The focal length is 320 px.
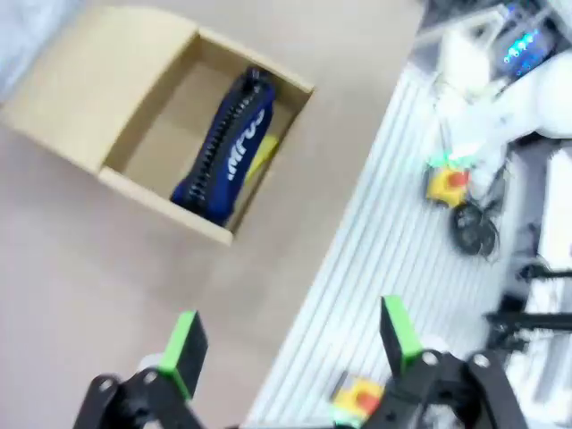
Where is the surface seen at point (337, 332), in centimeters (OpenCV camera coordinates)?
(9.9, 22.7, 61.1)

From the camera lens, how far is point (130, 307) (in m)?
0.388

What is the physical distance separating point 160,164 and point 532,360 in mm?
1017

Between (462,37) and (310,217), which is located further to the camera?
(462,37)

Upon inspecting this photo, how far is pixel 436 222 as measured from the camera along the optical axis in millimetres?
721

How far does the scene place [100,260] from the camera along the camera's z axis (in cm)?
38.4

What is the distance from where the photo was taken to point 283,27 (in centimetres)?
50.4

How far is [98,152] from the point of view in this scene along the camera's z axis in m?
0.322

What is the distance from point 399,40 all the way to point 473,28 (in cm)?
69.8

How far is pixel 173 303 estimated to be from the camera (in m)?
0.408

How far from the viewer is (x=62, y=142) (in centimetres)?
31.2

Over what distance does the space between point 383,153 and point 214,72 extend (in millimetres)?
411

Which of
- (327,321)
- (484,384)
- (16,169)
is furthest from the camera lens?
(327,321)

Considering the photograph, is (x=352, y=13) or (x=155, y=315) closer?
(x=155, y=315)

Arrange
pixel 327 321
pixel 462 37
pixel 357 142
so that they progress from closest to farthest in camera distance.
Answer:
pixel 357 142, pixel 327 321, pixel 462 37

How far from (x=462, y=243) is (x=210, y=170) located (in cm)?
64.5

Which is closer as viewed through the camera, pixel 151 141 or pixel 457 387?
pixel 457 387

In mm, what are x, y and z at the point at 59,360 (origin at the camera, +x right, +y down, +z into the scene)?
(-319, 198, 340)

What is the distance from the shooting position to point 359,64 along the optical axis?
1.775 feet

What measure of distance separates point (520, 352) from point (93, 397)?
3.075 ft

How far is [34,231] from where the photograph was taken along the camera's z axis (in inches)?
14.02

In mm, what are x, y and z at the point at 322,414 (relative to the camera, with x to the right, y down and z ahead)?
(70, 396, 571)

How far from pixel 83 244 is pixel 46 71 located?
0.254 m
